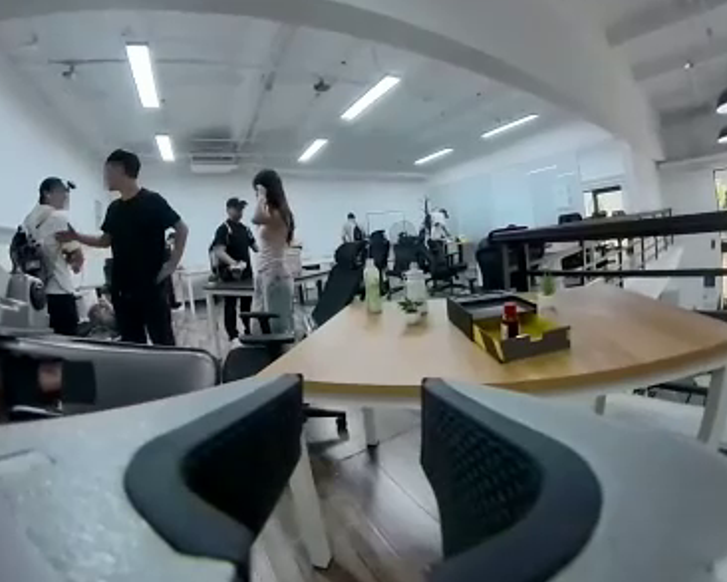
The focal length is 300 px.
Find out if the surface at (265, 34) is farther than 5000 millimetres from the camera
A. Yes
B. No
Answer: B.
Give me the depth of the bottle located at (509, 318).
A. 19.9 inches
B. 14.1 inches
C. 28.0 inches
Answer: C.
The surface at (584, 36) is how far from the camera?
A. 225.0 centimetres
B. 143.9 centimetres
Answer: A.
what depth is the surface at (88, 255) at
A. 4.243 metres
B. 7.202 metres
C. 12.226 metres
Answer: A.
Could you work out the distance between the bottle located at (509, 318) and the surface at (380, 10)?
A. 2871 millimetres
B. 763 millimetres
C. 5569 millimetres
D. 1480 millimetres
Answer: D.
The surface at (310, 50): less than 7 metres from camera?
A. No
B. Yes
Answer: B.
